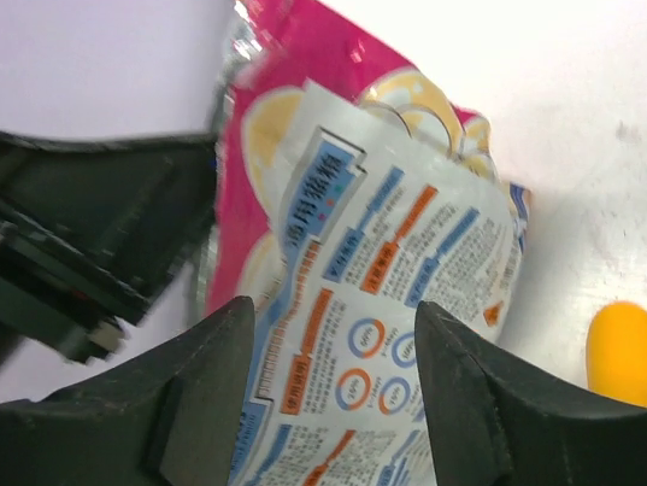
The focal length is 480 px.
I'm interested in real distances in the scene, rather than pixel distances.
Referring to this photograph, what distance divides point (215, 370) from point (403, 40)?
0.49m

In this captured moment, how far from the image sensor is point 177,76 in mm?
673

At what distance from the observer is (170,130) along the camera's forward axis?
2.202 ft

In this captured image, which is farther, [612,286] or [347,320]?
[612,286]

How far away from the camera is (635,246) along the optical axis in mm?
350

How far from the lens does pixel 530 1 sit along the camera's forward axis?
433mm

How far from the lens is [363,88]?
0.20m

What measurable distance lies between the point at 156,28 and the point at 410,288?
55.7 centimetres

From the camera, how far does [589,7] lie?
15.74 inches

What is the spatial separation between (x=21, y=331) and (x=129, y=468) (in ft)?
0.32

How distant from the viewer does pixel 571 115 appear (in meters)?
0.40

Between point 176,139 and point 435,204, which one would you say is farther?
point 435,204

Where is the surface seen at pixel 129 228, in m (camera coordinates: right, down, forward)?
(-0.069, -0.005, 0.172)

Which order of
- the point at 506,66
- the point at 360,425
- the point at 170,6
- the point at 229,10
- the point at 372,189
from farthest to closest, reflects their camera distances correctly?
1. the point at 229,10
2. the point at 170,6
3. the point at 506,66
4. the point at 360,425
5. the point at 372,189

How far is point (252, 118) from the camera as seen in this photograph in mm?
185

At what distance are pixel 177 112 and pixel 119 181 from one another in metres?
0.55

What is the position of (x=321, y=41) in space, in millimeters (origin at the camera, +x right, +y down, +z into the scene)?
(-1, -82, 195)

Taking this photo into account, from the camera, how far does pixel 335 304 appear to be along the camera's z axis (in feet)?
0.80

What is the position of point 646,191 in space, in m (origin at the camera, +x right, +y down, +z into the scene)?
(0.248, -0.040, 0.352)

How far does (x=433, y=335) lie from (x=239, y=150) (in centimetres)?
10.6

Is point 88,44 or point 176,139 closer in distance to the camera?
point 176,139

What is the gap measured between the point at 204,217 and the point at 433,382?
111 mm

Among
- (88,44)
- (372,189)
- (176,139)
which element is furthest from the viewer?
(88,44)
